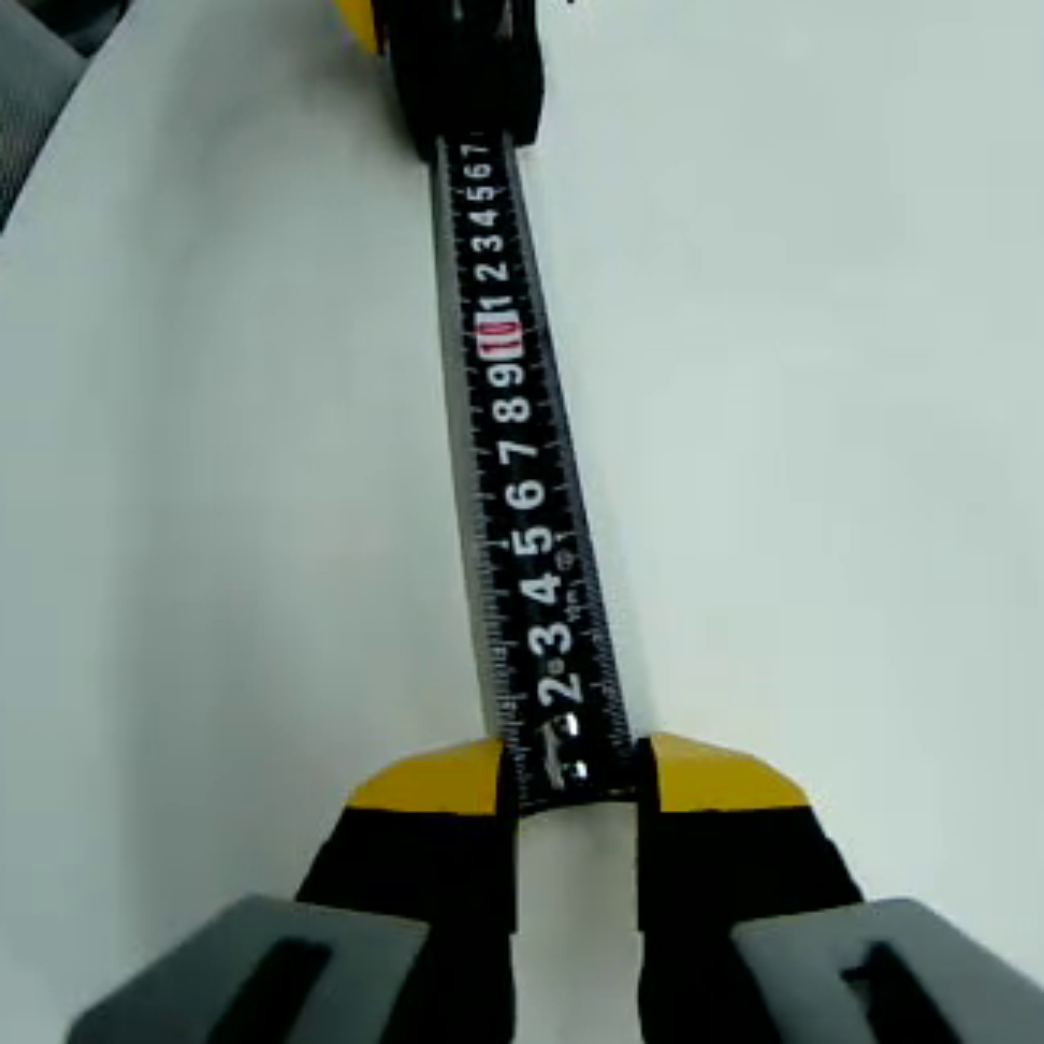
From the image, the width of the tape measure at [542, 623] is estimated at 2.4 centimetres.
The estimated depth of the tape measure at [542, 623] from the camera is 12.6 centimetres.
